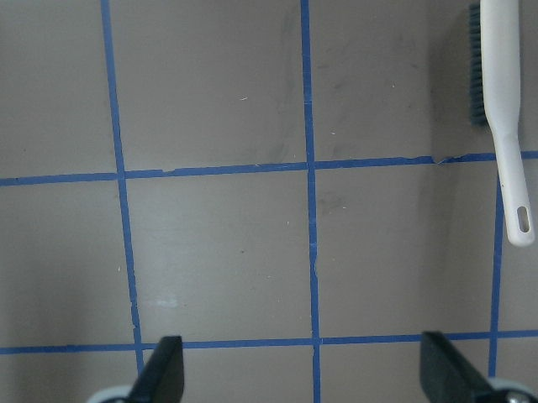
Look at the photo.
In which direction and by how much should the end effector translate sideways to align with the white-handled brush at <493, 21>?
[1] left: 220 mm
[2] right: 220 mm
[2]
If we only count the gripper's forward direction, how far is the white-handled brush at <493, 21> from the fingertips?
[1] 2773 mm
[2] 593 mm
[3] 274 mm
[4] 1282 mm
[3]
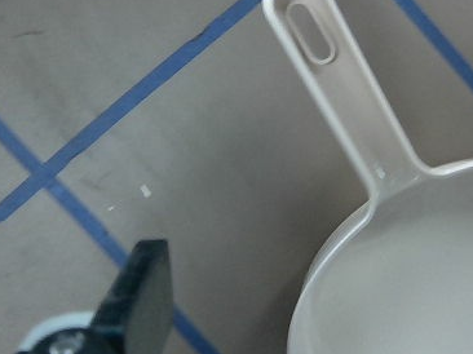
In which direction and by how much should the end effector translate sideways to align with the dustpan at <414, 317>?
[1] right: 50 mm
[2] left: 50 mm
[1]
If we only count the gripper's forward direction, how far is the dustpan at <414, 317> from the fingertips?
[1] 453 mm
[2] 294 mm
[3] 191 mm
[3]
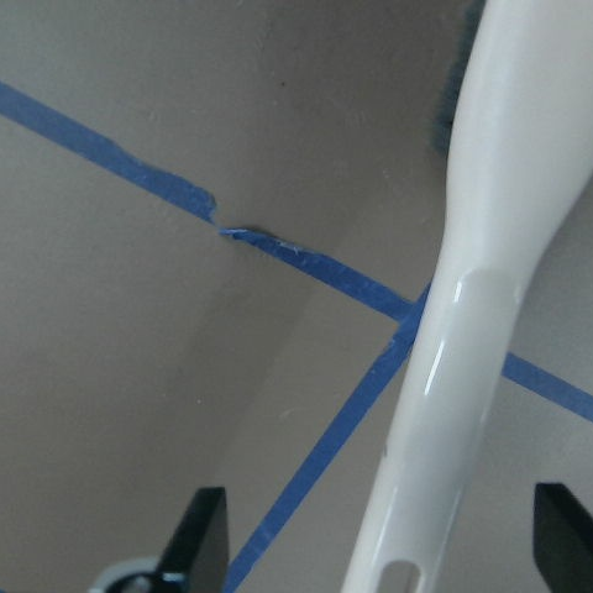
In which direction and by how much should the end effector translate sideways to align with the white-handled brush at <557, 64>?
[1] left: 37 mm
[2] right: 37 mm
[2]
